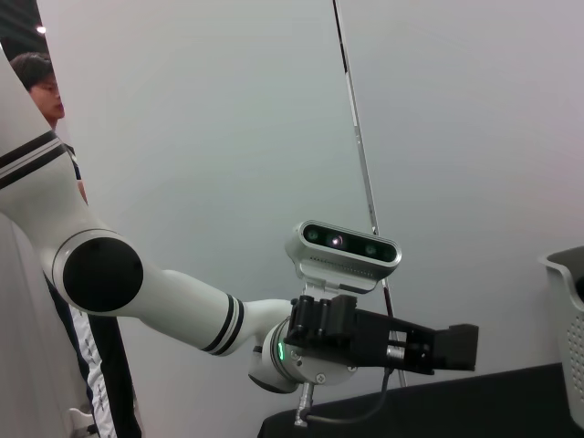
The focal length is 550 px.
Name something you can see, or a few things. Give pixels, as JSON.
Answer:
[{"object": "person", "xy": [37, 82]}]

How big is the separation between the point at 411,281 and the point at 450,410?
167 mm

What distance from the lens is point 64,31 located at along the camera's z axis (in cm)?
73.3

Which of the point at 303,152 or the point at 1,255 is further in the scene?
the point at 1,255

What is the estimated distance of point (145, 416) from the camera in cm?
78.3

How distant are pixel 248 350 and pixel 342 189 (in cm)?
25.9

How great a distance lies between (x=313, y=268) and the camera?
19.38 inches

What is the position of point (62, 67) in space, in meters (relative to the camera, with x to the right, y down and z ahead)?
(-0.312, -0.202, 0.738)

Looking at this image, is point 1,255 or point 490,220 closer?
point 490,220

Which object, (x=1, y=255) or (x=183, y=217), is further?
(x=1, y=255)

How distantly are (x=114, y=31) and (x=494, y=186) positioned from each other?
0.539 m

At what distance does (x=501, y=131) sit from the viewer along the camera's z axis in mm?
727

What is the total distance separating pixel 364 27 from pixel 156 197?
355 millimetres

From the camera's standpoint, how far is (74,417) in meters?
2.932

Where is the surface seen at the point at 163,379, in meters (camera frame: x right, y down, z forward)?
(-0.188, 0.221, 0.777)

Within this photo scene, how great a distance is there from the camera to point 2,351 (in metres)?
2.478

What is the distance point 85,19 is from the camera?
732mm

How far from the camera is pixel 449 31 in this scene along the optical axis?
28.24 inches
